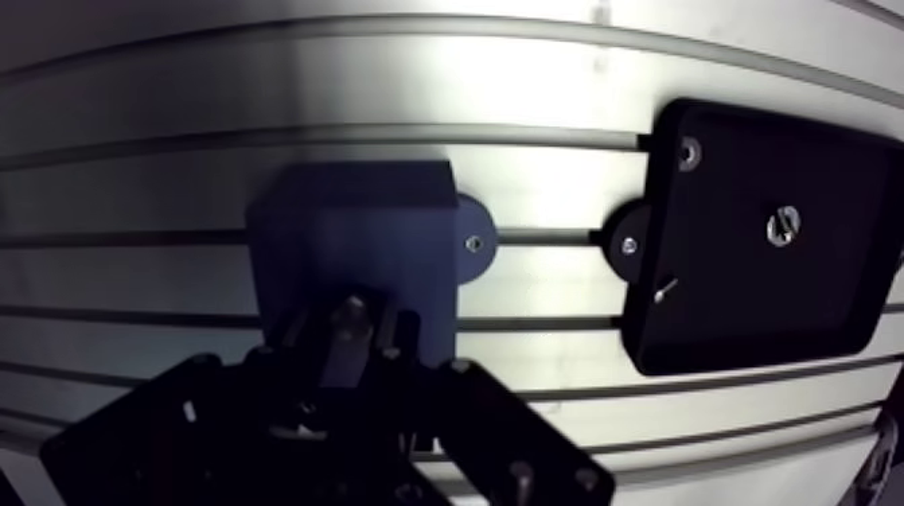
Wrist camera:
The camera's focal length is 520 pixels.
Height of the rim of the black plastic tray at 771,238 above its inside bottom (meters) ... 0.017
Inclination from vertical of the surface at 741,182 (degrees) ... 89
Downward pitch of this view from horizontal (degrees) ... 66
